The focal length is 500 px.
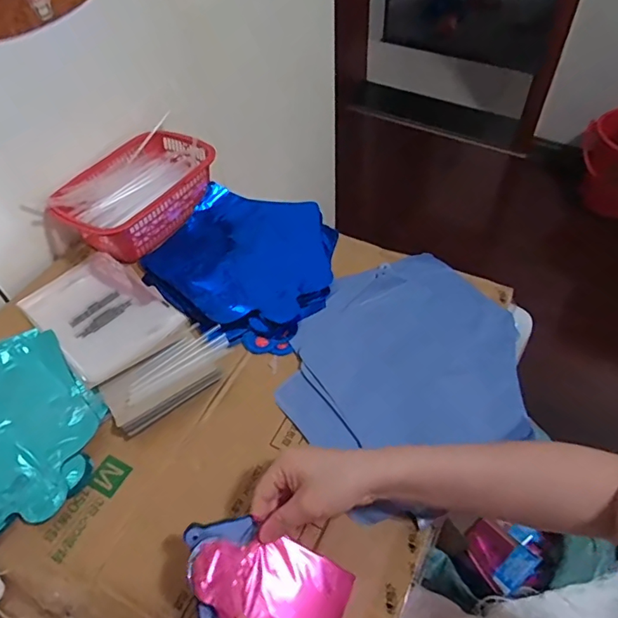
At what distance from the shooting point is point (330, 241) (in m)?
0.670

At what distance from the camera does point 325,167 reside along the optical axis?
4.716 feet

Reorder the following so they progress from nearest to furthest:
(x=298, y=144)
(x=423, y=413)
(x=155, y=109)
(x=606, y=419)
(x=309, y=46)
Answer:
1. (x=423, y=413)
2. (x=155, y=109)
3. (x=309, y=46)
4. (x=298, y=144)
5. (x=606, y=419)

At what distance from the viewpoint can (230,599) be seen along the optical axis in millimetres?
379

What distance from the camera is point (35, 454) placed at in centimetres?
49.4

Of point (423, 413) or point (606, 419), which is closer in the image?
point (423, 413)

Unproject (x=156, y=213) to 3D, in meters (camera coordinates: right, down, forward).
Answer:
(-0.201, -0.126, 0.654)

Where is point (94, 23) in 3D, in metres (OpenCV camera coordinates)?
(-0.270, -0.359, 0.626)

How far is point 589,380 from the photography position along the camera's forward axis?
1.745 metres

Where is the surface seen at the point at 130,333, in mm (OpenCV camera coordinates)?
(-208, 28, 580)

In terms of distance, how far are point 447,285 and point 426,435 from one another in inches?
7.52

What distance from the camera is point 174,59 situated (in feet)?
2.542

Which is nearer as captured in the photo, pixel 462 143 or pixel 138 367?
pixel 138 367

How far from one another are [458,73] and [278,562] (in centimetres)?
276.2

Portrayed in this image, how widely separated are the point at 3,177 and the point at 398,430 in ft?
1.804

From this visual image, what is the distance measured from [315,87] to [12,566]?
1.193 meters

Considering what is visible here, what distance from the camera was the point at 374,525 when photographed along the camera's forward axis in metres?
0.446

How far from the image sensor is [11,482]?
0.477m

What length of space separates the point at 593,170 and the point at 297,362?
1.815 meters

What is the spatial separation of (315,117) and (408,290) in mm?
892

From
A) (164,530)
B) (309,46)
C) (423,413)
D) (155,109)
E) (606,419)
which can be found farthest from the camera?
(606,419)

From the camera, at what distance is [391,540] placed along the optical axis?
442 millimetres

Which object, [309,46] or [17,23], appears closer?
[17,23]
